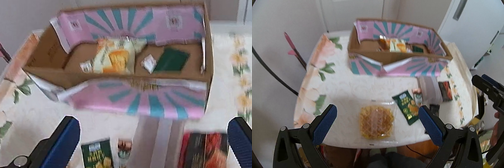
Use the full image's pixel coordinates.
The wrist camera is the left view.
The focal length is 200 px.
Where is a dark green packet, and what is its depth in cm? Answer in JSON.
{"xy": [173, 60], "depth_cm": 38.2}
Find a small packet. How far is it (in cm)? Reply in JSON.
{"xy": [124, 152], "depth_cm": 27.6}
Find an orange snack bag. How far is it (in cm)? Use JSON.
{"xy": [114, 58], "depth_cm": 34.8}
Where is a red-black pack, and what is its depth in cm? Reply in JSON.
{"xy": [204, 157], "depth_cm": 24.8}
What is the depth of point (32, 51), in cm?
32.7
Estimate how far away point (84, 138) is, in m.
0.31
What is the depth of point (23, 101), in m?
0.38
